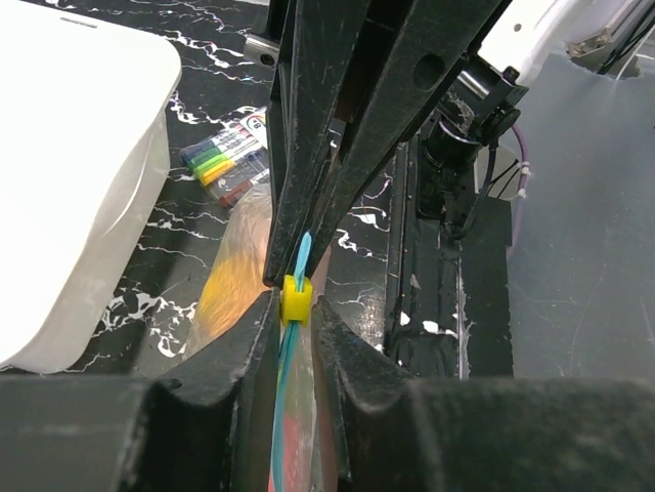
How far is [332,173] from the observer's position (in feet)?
0.452

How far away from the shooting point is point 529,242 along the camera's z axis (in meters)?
0.529

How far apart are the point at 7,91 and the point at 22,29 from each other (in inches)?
3.36

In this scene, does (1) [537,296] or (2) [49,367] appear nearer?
(2) [49,367]

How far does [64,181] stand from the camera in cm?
31.2

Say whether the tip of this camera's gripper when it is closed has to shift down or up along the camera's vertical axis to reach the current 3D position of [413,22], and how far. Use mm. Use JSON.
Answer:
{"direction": "up", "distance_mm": 77}

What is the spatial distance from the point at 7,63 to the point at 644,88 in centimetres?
82.8

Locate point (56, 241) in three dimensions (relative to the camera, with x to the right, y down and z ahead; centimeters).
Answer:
(-18.5, -0.3, 29.0)

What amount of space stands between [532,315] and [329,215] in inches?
16.46

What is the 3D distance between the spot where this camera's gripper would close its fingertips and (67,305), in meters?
0.260

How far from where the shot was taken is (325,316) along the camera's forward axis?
0.120 metres

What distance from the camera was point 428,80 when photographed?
0.412 ft

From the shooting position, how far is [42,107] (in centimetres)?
34.2

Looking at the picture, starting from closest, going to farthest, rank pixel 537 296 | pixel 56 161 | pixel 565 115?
pixel 56 161 → pixel 537 296 → pixel 565 115

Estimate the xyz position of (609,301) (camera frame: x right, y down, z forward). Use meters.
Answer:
(0.314, 0.063, 0.509)

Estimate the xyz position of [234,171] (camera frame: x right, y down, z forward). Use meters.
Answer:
(-0.106, -0.084, 0.501)

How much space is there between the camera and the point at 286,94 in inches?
5.72

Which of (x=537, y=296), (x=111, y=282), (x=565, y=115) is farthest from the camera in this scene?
(x=565, y=115)

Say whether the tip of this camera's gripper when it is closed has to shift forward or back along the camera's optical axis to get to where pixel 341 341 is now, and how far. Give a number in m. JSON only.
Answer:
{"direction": "back", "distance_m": 0.048}

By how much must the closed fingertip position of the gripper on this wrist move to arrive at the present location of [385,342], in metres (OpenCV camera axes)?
(0.069, 0.077, 0.298)

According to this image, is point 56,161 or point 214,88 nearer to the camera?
point 56,161

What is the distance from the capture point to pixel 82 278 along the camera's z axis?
33.3 centimetres

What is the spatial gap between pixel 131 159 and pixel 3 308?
0.461ft

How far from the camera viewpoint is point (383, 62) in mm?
122

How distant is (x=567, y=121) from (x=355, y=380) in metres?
0.678

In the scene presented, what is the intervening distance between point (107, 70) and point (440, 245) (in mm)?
377

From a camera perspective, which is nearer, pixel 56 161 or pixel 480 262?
pixel 56 161
